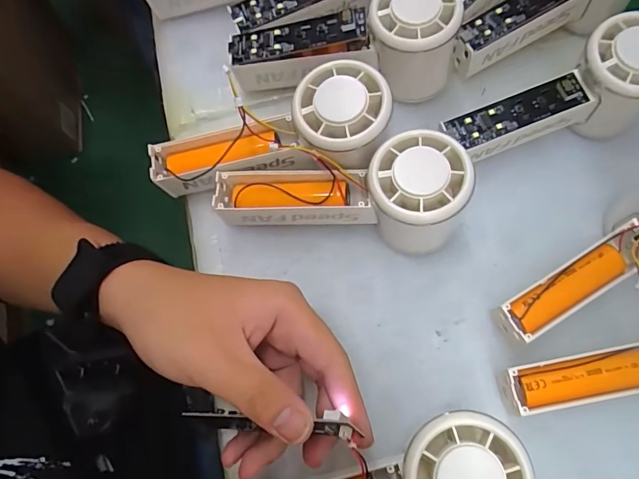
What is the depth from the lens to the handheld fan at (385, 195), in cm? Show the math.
Edge pixels: (219, 175), (461, 216)
Actual span parallel to the image plane ~ 15.5 cm
Span in pixels = sqrt((461 - 219)**2 + (216 - 175)**2) = 245 px
Focal length ~ 420 px
Depth = focal length * actual span / span in pixels = 420 * 15.5 / 245 = 26.6 cm
